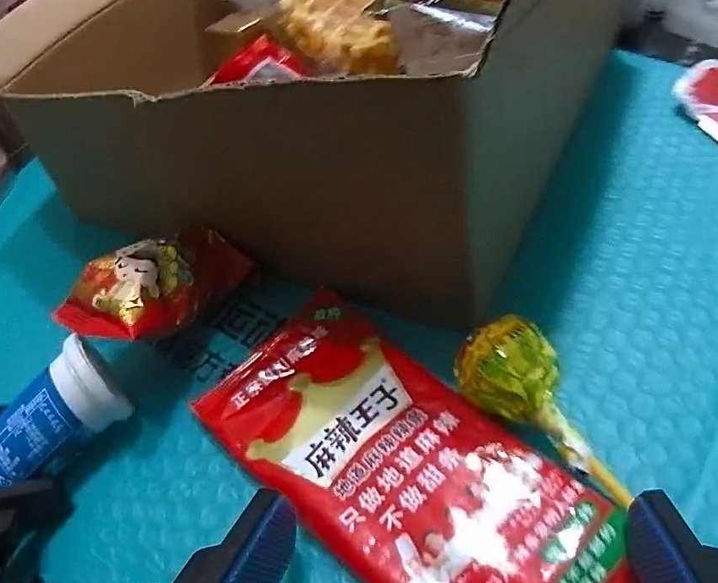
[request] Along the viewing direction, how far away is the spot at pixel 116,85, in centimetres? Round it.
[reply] 26 centimetres
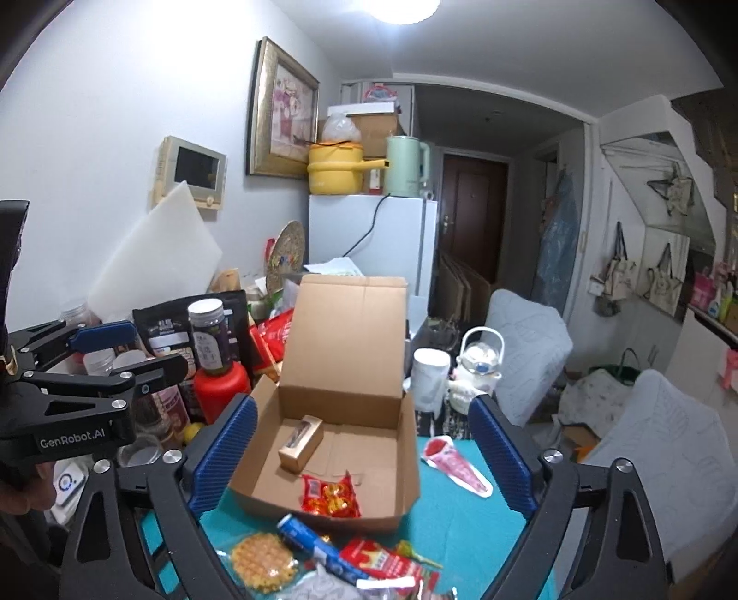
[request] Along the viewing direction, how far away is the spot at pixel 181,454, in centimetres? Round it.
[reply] 7 centimetres
